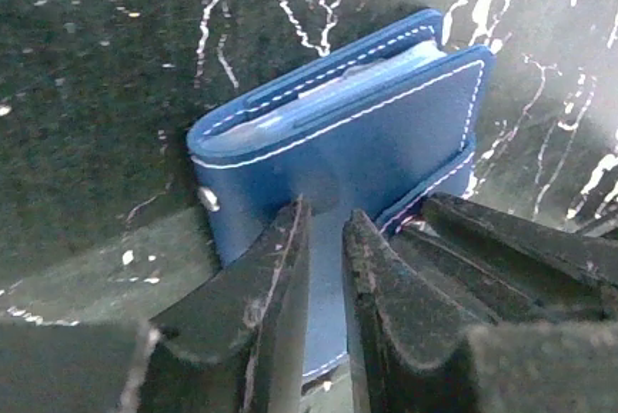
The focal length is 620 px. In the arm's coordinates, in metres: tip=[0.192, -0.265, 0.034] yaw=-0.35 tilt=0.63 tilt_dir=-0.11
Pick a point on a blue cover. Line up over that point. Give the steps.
Blue cover: at (378, 152)
Spot straight below the gripper: (314, 206)
Offset right in the image ~ 0.019 m
Offset up in the image ~ 0.008 m
Image right, in the arm's axes = (cos(yaw), sin(yaw)) = (cos(-0.35), sin(-0.35)) = (0.939, -0.343)
Image up, in the arm's axes = (-sin(yaw), cos(yaw)) = (0.343, 0.939)
Move = offset right * image right + offset up * image up = 0.019 * (0.939, -0.343) + 0.008 * (0.343, 0.939) = (0.021, 0.001) m
Goal = tip + move = (0.192, -0.265) + (0.021, 0.001) = (0.213, -0.264) m
Length of the move = sqrt(0.021**2 + 0.001**2) = 0.021 m
Already lined up (within 0.02 m)? 0.021 >= 0.02, so no
